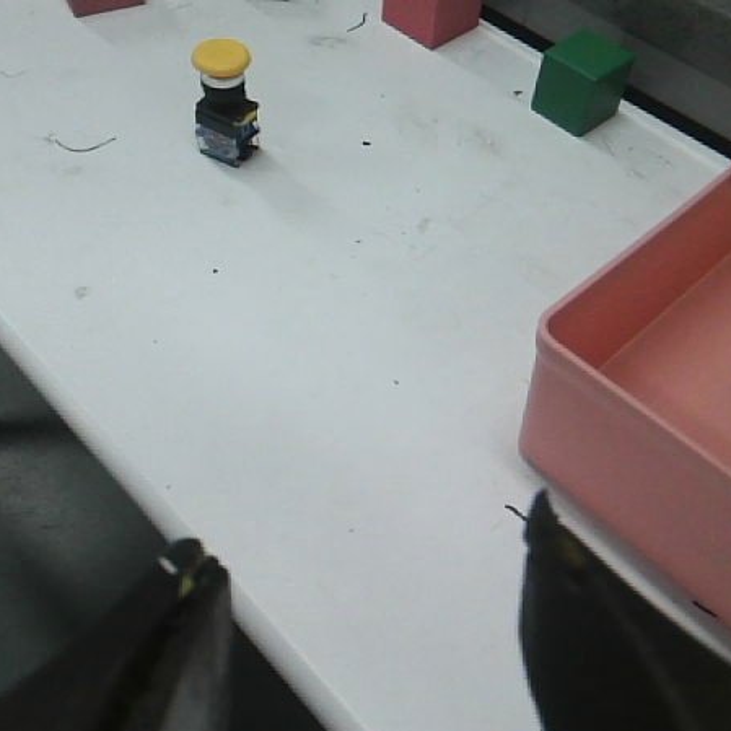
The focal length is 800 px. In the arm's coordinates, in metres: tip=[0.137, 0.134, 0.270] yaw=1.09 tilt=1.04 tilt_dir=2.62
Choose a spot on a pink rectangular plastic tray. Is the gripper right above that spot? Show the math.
Pink rectangular plastic tray: at (705, 402)
Spot straight below the gripper: below the picture
Gap right in the picture ≈ 0.206 m
Gap up in the picture ≈ 0.222 m
Picture right, in the arm's axes = (cos(yaw), sin(yaw)) = (cos(1.09), sin(1.09)) = (0.462, 0.887)
Picture up, in the arm's axes = (-sin(yaw), cos(yaw)) = (-0.887, 0.462)
Move = gap right × picture right + gap up × picture up = 0.206 × (0.462, 0.887) + 0.222 × (-0.887, 0.462) = (-0.102, 0.285) m
Target = tip + move = (0.137, 0.134) + (-0.102, 0.285) = (0.035, 0.419) m
Distance to move = √((-0.102)² + 0.285²) = 0.303 m
Lined up (within 0.02 m)? 0.303 ≥ 0.02, so no
